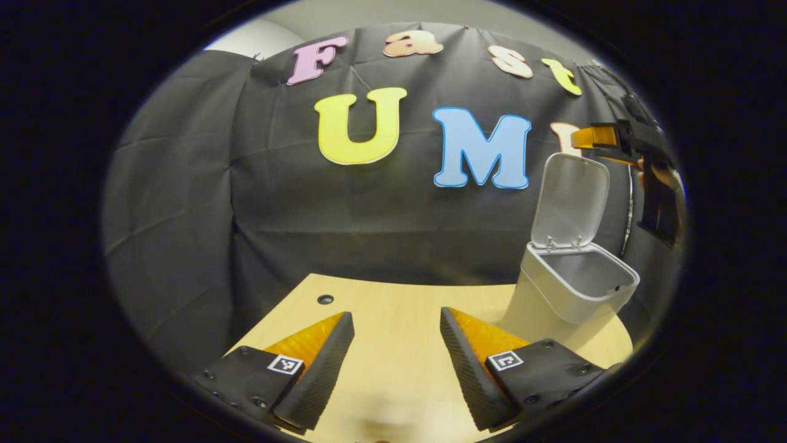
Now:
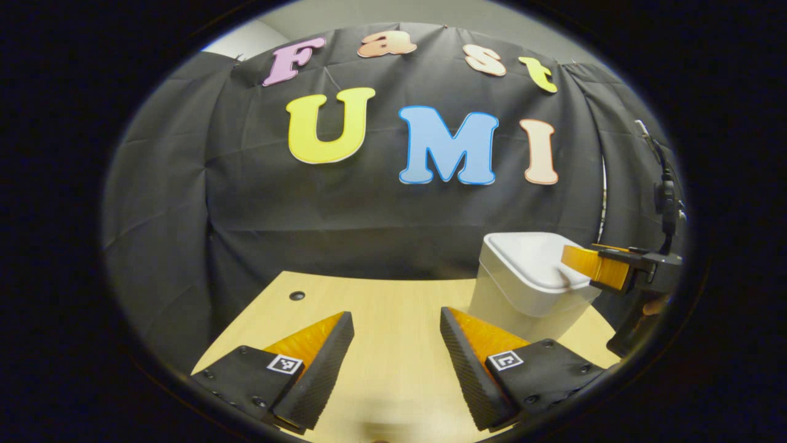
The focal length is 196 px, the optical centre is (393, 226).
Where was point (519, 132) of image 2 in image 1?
[550, 136]
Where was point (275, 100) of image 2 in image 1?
[302, 99]
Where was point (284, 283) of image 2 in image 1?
[311, 286]
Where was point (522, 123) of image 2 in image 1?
[553, 126]
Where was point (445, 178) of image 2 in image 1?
[480, 182]
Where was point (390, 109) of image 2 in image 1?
[422, 110]
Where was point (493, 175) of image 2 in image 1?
[527, 179]
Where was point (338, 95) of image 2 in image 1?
[368, 94]
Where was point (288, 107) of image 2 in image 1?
[316, 106]
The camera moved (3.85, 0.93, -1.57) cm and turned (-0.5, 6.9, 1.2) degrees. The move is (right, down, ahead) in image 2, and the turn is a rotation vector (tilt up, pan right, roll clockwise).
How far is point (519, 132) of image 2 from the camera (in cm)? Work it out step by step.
Same point in image 1: (550, 136)
Lens distortion: too large to triangulate
Depth ≈ 66.0 cm
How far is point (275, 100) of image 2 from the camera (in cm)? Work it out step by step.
Same point in image 1: (302, 99)
Lens distortion: too large to triangulate
Depth ≈ 59.6 cm
